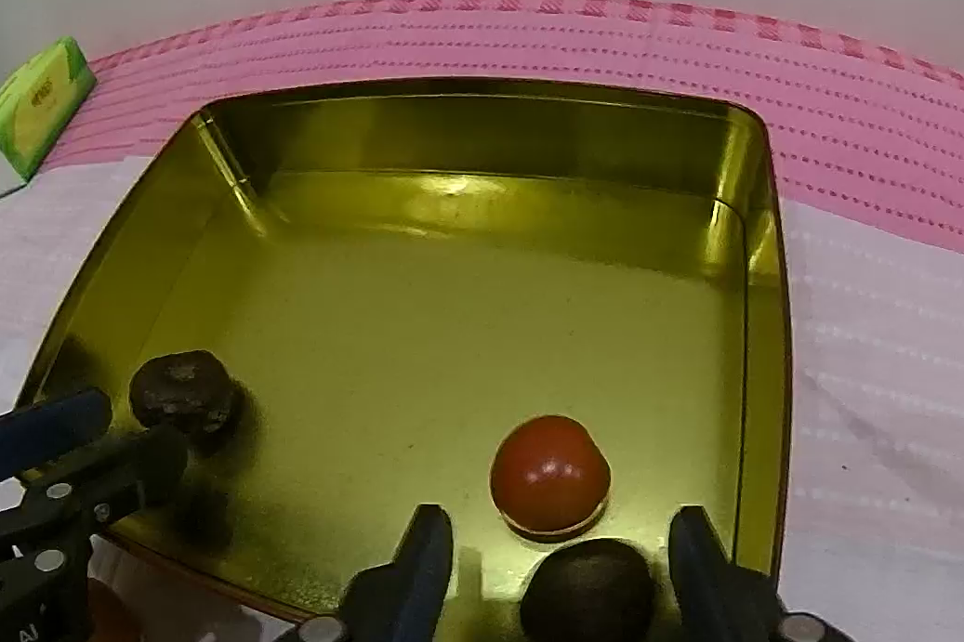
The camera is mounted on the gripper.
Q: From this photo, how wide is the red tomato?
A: 0.030 m
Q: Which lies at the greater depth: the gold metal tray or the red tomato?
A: the gold metal tray
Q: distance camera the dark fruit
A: 0.141 m
